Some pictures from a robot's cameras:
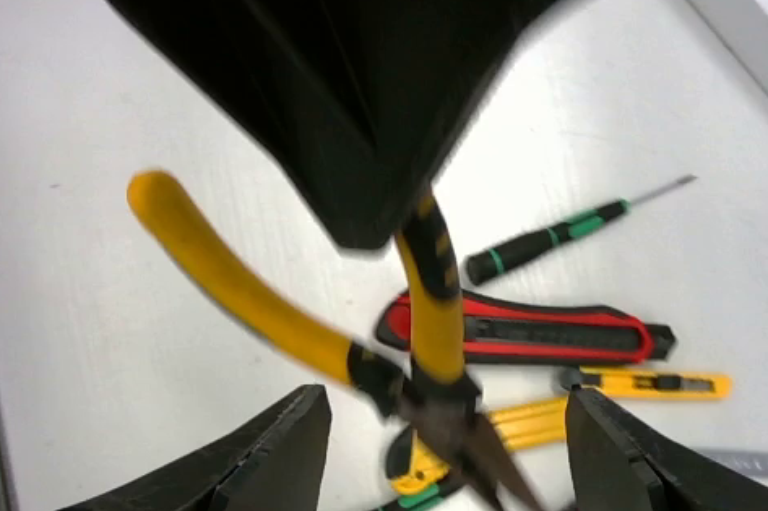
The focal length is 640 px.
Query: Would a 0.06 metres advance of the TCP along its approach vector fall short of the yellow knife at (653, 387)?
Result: Yes.
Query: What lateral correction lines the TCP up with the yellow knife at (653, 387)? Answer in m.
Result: Best guess: 0.113 metres to the right.
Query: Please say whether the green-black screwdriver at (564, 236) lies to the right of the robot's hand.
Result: Yes.
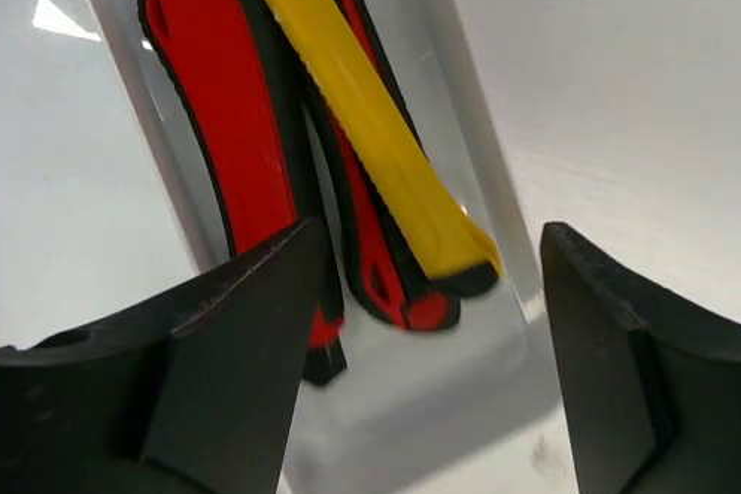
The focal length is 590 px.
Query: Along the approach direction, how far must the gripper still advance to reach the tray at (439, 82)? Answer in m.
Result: I'd say 0.079 metres.
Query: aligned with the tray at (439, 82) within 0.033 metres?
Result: Yes.
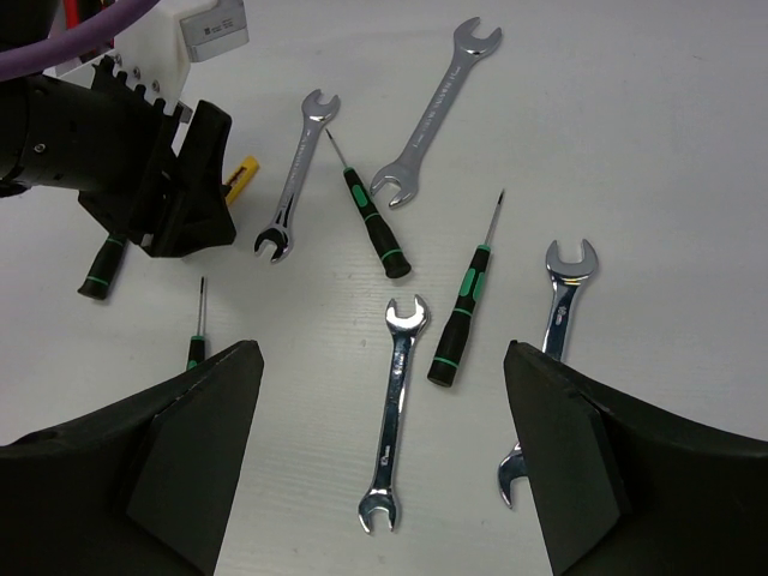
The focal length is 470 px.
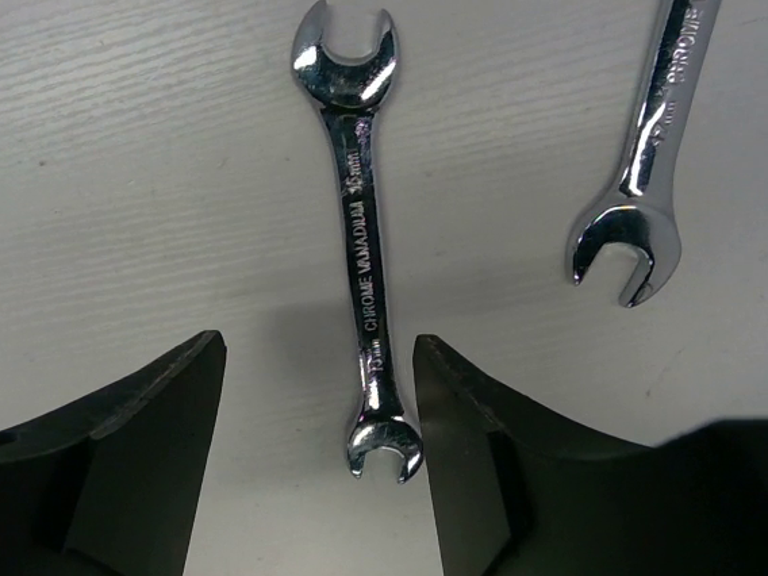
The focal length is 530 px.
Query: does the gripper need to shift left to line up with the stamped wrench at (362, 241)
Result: No.
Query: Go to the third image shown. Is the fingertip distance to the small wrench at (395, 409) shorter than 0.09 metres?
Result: No.
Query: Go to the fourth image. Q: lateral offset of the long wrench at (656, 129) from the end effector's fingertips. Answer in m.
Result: About 0.100 metres to the right.
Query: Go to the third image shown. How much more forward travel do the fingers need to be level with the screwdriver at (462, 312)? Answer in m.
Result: Roughly 0.103 metres ahead of the tips.
